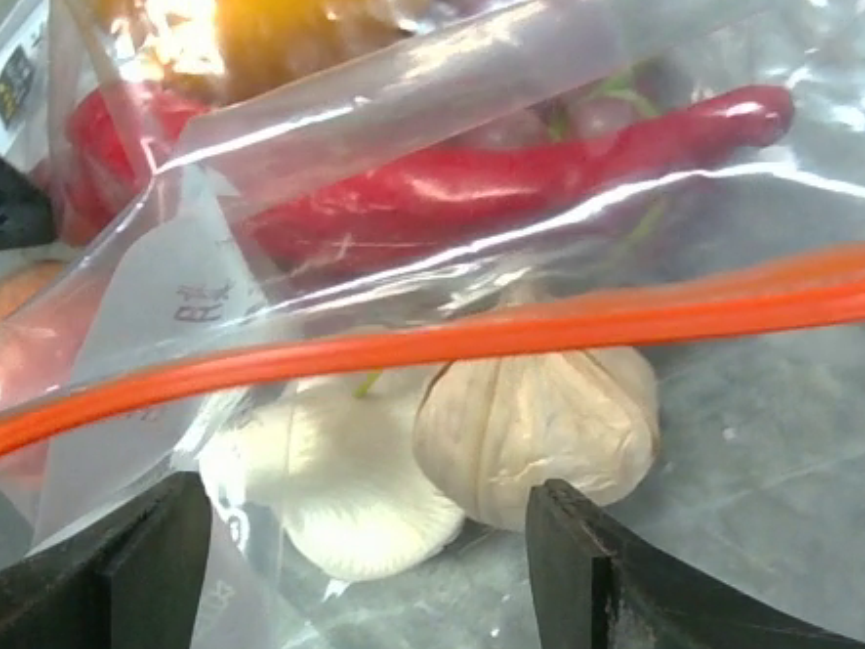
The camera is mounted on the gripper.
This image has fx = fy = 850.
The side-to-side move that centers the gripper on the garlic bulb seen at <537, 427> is 34 millimeters to the right.
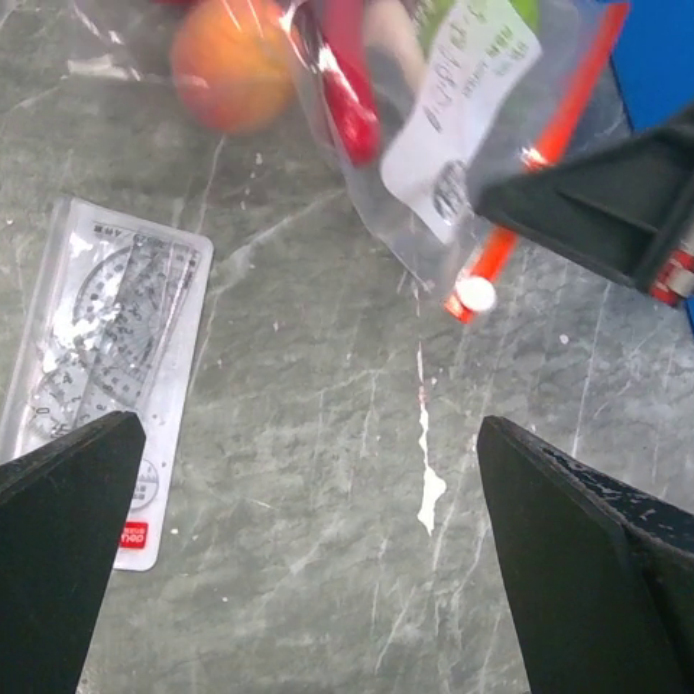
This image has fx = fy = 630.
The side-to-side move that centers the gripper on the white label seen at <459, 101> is 59 millimeters to the right.
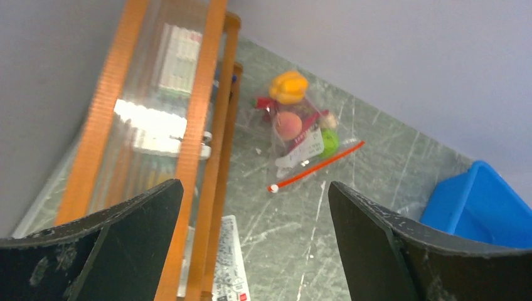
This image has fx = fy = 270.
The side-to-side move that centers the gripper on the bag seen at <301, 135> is 81 millimeters to the right.
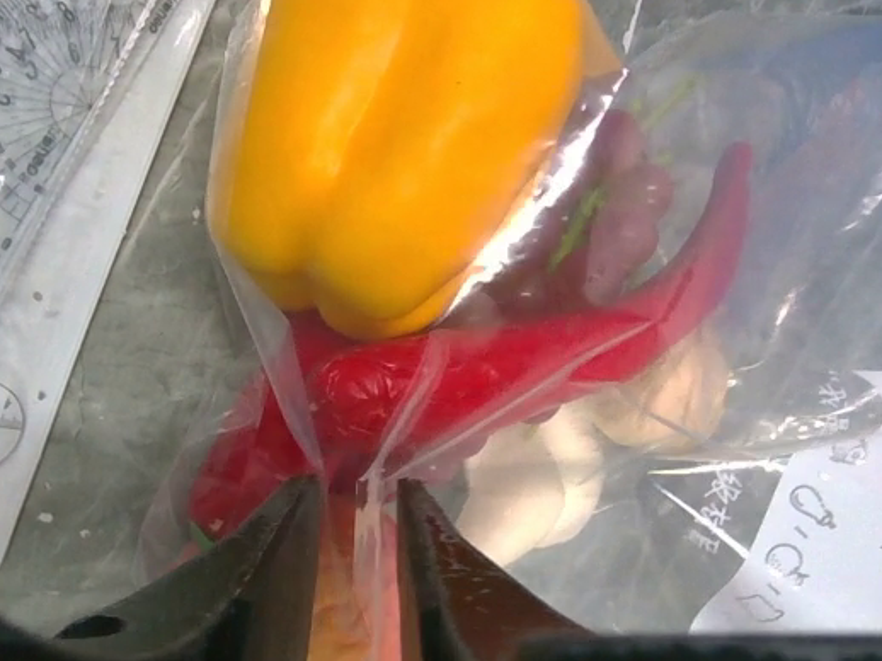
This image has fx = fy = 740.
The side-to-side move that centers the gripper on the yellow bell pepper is 8 millimeters to the right.
